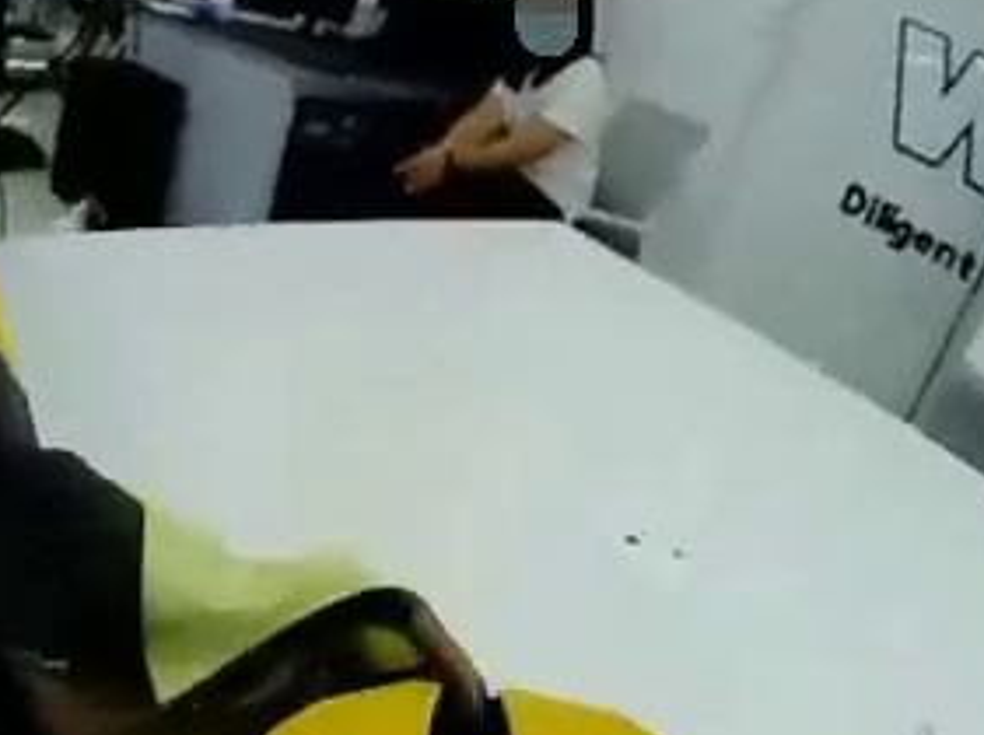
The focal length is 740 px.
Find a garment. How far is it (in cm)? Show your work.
Position in the image: (576, 99)
Edge pixels: (547, 77), (588, 204)
Size in the image = sqrt((588 - 547)^2 + (204 - 77)^2) = 133 px
Actual size ≈ 37.8 cm
Depth = focal length * actual size / size in the image = 740 * 37.8 / 133 = 210.3 cm
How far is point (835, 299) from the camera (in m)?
2.329
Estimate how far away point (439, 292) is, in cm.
70.5
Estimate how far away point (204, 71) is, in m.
2.210
